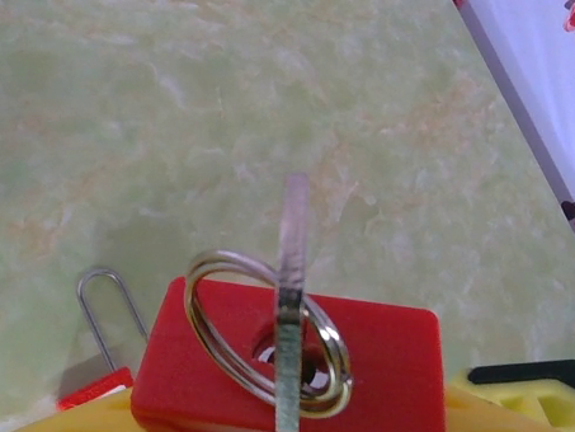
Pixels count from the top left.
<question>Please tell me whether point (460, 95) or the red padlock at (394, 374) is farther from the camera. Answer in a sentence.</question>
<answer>It would be point (460, 95).</answer>
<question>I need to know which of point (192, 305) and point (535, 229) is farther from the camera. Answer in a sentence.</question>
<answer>Point (535, 229) is further away.</answer>
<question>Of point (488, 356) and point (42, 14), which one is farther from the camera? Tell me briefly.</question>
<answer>Point (488, 356).</answer>
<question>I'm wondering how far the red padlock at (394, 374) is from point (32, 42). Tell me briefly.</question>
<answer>Around 34.1 centimetres, point to point.</answer>
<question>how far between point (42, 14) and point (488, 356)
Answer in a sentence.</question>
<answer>It's about 44.2 centimetres.</answer>
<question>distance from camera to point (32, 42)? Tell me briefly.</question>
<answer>Close to 32.1 centimetres.</answer>
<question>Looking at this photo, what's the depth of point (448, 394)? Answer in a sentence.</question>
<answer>It's 7.9 centimetres away.</answer>
